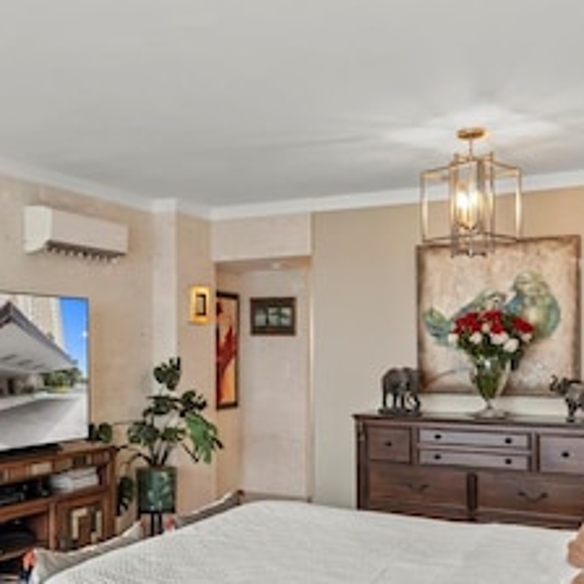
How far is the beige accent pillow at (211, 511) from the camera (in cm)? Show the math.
Endpoints: (167, 527), (245, 494)
True span ≈ 35.2 cm
Apparent span = √((245 - 167)² + (527 - 494)²) = 85 px
Focal length ≈ 780 px
Depth = focal length × true span / apparent span = 780 × 35.2 / 85 = 323.0 cm
